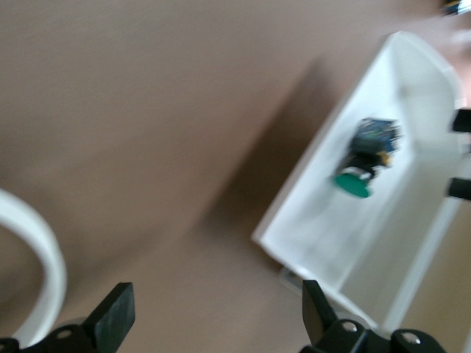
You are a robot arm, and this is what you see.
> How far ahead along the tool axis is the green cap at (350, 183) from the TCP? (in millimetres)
Roughly 125 mm.
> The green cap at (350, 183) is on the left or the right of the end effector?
That's right.
